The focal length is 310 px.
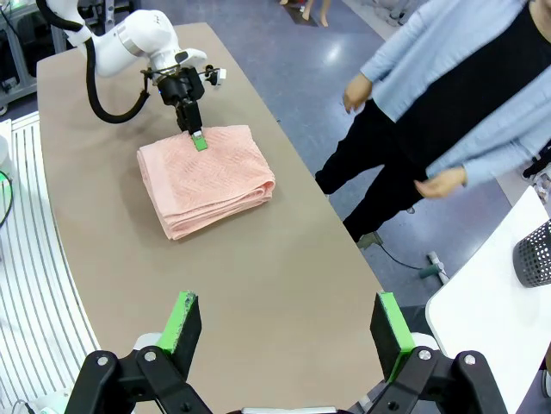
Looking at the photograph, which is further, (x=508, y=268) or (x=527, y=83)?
(x=508, y=268)

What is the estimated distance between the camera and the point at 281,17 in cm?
265.6

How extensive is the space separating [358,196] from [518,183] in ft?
7.612

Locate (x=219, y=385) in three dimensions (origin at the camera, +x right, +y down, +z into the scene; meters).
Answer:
(-0.105, 0.315, 0.505)

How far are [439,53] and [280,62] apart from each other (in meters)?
1.846

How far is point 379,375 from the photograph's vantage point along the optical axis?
596 millimetres

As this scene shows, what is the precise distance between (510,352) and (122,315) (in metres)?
1.107

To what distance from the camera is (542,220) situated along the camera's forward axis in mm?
1119

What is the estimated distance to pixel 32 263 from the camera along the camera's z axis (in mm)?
594

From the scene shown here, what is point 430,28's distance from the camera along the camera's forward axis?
0.669 m

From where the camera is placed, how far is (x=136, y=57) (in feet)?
1.764

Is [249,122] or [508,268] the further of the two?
[508,268]

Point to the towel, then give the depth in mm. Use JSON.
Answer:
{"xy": [207, 177], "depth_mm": 612}

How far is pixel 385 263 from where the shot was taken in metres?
1.790

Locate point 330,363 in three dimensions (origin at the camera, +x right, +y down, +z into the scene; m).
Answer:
(0.108, 0.308, 0.581)

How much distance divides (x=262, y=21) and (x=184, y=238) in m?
2.650

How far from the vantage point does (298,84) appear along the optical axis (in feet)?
7.344

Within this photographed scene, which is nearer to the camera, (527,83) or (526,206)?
(527,83)
